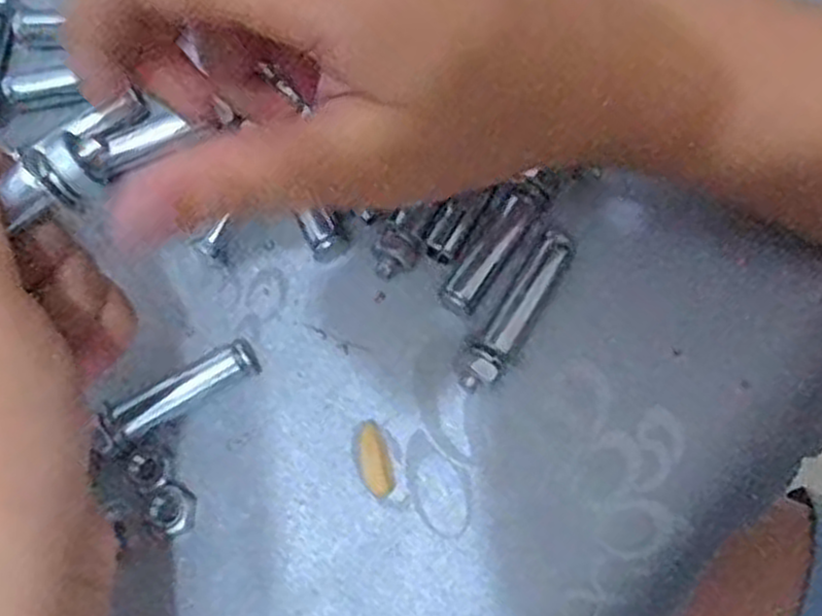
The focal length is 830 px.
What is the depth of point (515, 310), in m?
0.238
